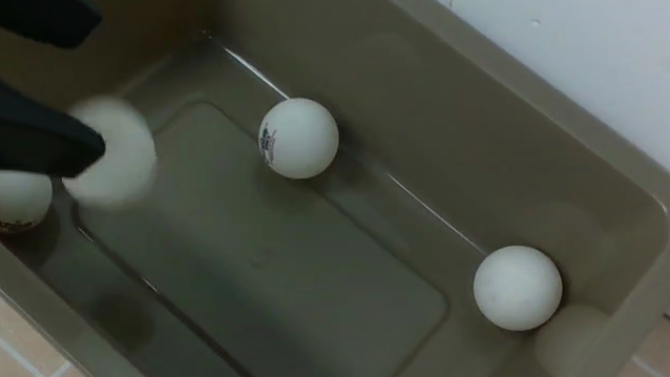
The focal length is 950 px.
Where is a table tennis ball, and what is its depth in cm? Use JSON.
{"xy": [300, 134], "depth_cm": 46.2}
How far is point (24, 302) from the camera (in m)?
0.35
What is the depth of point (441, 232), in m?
0.48
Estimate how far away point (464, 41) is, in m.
0.42
